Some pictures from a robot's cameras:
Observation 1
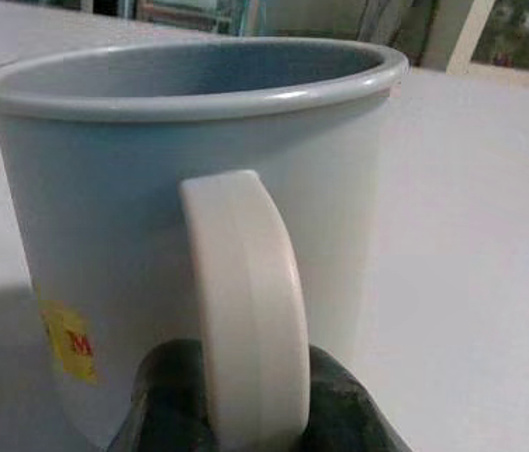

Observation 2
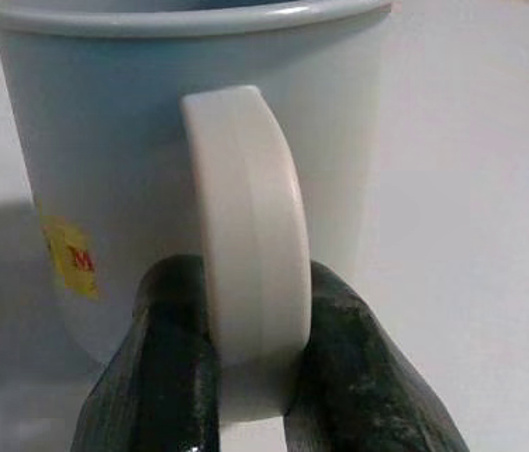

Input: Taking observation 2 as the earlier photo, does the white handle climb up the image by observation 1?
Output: no
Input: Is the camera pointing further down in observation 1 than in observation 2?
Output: no
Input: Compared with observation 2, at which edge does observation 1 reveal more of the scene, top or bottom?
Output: top
